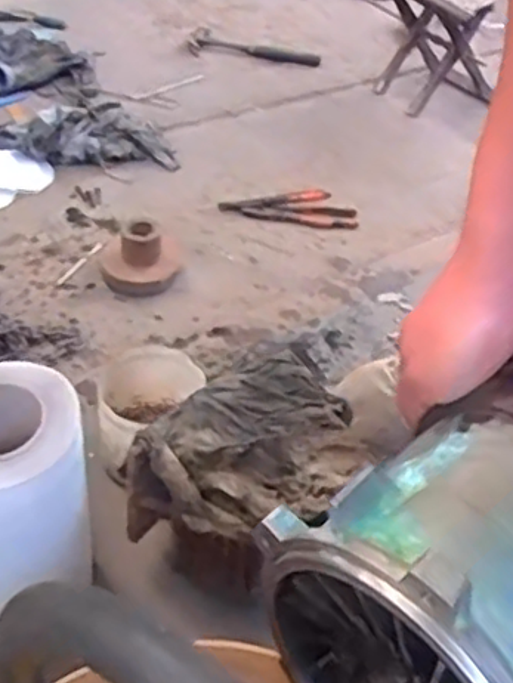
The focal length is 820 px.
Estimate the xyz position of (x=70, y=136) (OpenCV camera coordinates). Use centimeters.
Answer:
(-34.9, -38.5, 151.5)

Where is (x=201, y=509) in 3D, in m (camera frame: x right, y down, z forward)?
(-0.046, 0.142, 0.754)

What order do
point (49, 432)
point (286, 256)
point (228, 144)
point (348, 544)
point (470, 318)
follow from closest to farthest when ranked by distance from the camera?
point (348, 544)
point (470, 318)
point (49, 432)
point (286, 256)
point (228, 144)

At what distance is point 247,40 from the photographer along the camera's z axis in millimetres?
2147

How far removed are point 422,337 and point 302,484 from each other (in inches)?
13.09

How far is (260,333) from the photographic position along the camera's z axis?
3.953ft

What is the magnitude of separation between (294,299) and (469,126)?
733 millimetres

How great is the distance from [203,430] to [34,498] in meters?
0.162

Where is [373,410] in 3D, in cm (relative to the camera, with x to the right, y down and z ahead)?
(13.9, 7.8, 99.0)

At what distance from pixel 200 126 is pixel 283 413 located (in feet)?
3.352

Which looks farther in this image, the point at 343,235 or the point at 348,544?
the point at 343,235

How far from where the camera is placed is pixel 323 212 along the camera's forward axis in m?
1.449

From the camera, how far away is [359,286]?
1.303 m

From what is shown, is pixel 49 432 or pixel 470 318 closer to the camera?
pixel 470 318

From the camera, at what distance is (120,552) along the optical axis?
923 mm

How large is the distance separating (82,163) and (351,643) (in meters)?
1.285

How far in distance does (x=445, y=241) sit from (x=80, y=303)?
61.0 cm

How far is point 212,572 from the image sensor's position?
833 mm

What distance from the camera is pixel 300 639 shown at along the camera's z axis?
0.432 meters

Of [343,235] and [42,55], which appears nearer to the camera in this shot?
[343,235]

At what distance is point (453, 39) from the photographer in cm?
170.9

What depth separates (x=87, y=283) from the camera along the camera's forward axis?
50.60 inches

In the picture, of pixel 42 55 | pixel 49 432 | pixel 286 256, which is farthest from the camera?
pixel 42 55
